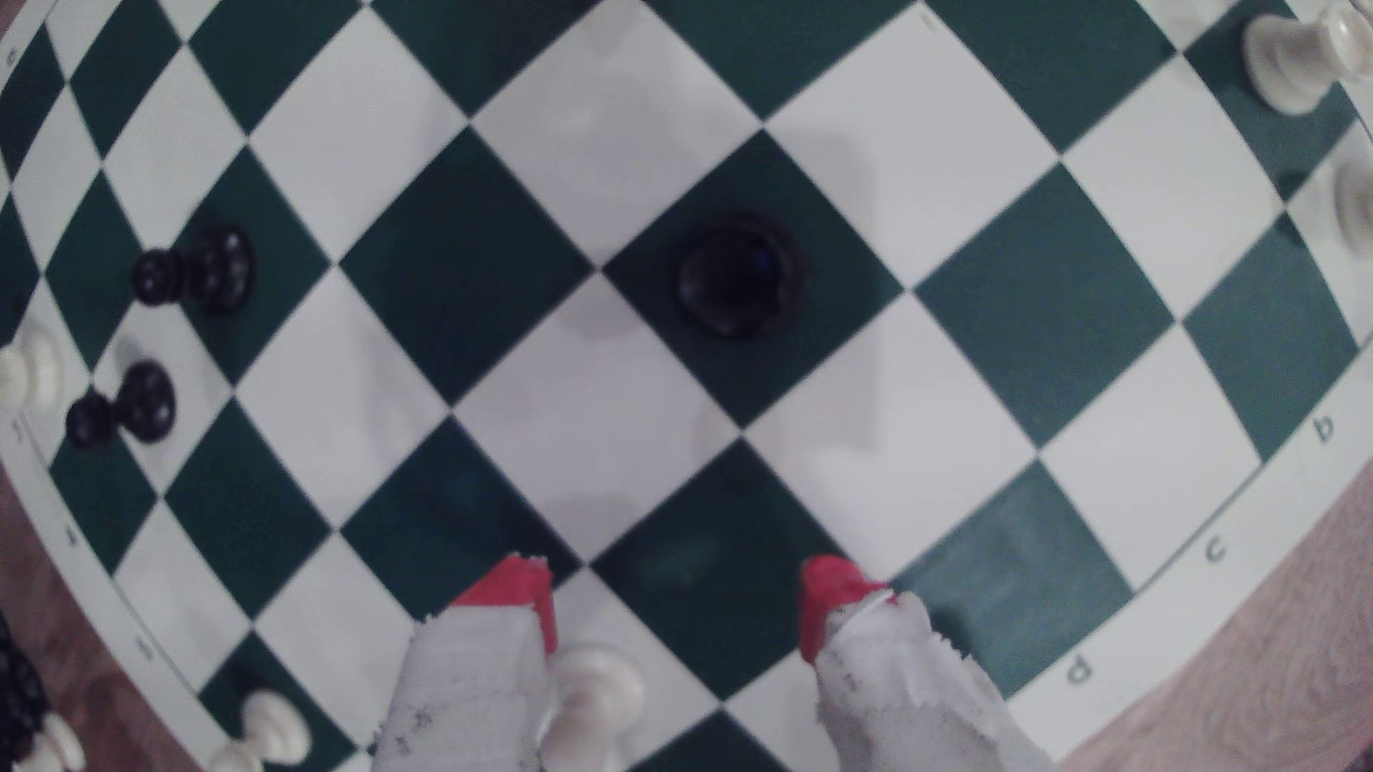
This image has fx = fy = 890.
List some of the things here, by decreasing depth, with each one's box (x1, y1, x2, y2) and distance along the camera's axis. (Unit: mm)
- white chess pawn: [540, 644, 646, 772], 150 mm
- black chess piece: [66, 360, 176, 448], 150 mm
- white chess pawn: [0, 330, 62, 410], 149 mm
- black chess piece: [132, 227, 255, 315], 144 mm
- green and white chessboard: [0, 0, 1373, 772], 144 mm
- white chess pawn: [1243, 3, 1373, 115], 117 mm
- black chess piece: [676, 213, 804, 340], 115 mm

